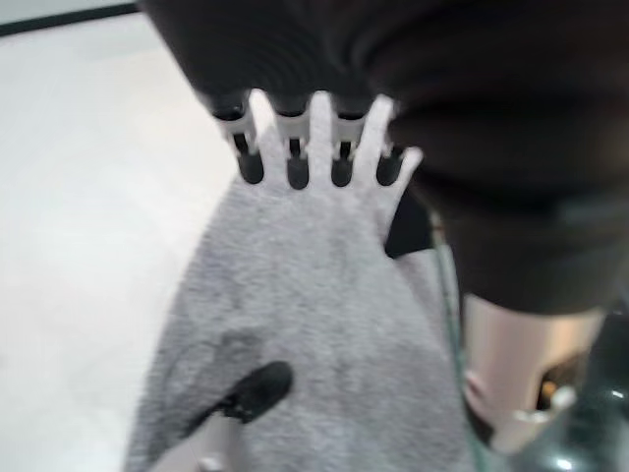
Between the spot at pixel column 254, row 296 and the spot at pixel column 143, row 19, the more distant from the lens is the spot at pixel column 143, row 19.
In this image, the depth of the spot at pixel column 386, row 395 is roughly 58 cm.
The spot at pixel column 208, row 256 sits 62 cm from the camera.
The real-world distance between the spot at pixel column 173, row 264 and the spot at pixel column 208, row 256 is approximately 7 cm.
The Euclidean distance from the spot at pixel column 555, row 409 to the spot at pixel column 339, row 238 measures 65 cm.
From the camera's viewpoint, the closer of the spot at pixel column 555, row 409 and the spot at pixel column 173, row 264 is the spot at pixel column 555, row 409.
